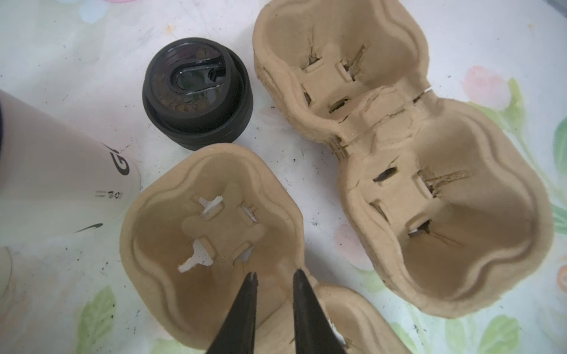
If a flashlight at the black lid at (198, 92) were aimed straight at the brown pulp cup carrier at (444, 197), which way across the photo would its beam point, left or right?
right
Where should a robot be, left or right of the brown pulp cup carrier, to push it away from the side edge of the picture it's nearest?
right
